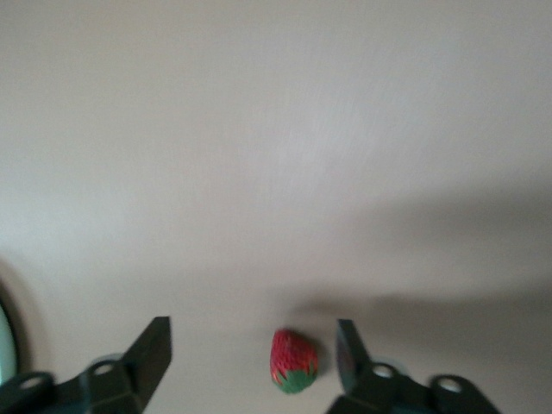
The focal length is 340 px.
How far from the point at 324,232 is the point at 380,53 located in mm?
107

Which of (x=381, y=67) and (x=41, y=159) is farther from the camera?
(x=41, y=159)

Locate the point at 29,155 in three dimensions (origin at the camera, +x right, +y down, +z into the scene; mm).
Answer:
(-232, -49, 308)

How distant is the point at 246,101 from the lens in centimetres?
21.8

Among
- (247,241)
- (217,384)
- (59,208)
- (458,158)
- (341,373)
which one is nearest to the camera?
(341,373)

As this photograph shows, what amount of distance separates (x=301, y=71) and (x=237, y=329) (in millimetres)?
182

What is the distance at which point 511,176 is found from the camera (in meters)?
0.167

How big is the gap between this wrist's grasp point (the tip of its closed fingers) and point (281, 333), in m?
0.066

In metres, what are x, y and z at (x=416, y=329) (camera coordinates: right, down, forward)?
(0.081, 0.071, 0.194)

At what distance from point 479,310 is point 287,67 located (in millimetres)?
178

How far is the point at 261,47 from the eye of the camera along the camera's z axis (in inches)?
8.24

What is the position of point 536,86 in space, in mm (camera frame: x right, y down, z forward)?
(124, -59, 159)

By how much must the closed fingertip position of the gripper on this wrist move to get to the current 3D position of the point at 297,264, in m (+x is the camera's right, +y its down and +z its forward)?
(0.024, -0.023, 0.054)

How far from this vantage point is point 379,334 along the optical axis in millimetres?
202

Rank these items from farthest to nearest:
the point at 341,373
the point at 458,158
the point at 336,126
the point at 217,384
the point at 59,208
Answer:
the point at 59,208 > the point at 217,384 > the point at 336,126 > the point at 458,158 > the point at 341,373

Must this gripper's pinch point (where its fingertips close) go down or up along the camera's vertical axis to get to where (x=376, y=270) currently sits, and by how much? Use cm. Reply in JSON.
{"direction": "up", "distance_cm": 2.3}

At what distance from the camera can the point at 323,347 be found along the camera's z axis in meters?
0.218

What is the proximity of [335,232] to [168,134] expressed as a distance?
140mm

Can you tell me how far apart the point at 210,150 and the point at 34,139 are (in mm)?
190

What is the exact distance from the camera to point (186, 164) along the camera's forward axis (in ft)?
0.793

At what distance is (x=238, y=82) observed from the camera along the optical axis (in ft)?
0.716

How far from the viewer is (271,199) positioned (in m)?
0.219

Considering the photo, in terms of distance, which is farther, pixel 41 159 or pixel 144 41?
pixel 41 159

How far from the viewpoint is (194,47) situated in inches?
8.97

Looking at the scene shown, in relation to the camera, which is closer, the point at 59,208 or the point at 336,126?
the point at 336,126

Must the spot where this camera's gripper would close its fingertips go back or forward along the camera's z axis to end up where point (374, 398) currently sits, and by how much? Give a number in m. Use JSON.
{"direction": "back", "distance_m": 0.070}

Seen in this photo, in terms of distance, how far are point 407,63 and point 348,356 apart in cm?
15.1
